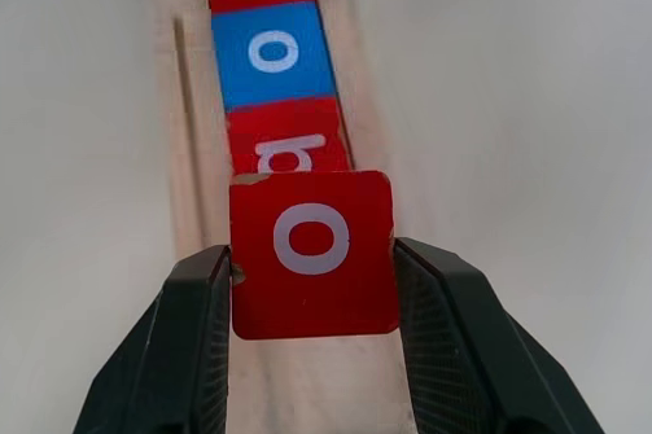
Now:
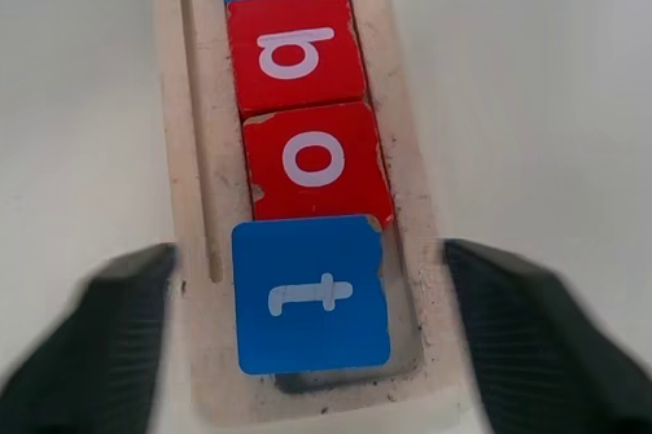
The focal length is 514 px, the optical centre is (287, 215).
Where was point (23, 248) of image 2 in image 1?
[39, 340]
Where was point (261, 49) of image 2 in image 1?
[258, 157]
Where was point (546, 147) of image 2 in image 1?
[523, 240]
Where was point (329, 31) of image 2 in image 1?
[321, 138]
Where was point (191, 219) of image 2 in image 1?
hidden
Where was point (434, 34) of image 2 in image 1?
[419, 132]
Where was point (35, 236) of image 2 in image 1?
[50, 328]
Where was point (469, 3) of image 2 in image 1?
[450, 102]
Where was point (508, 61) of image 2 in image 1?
[487, 158]
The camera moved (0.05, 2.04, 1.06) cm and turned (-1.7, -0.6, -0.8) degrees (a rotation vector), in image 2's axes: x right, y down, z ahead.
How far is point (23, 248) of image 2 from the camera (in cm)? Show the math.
In image 1: (39, 340)
Lens distortion: small
With the camera's turn undone = (39, 340) rotated by (1.7, 0.6, 0.8) degrees = (46, 320)
Disparity in y = 320 - 248 = 72 px
Pixels from centre = 320 - 215 = 105 px
Depth = (focal length * move down - pixels from centre * move ahead) / disparity = (514 * 2.04 - 105 * 1.06) / 72 = (1048.56 - 111.3) / 72 = 937.26 / 72 = 13.0 cm
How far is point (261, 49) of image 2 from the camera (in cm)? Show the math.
In image 1: (258, 157)
Lens distortion: small
With the camera's turn undone = (258, 157) rotated by (1.7, 0.6, 0.8) degrees = (264, 141)
Disparity in y = 141 - 49 = 92 px
Pixels from centre = 141 - 215 = -74 px
Depth = (focal length * move down - pixels from centre * move ahead) / disparity = (514 * 2.04 - (-74) * 1.06) / 92 = (1048.56 - (-78.44)) / 92 = 1127 / 92 = 12.2 cm
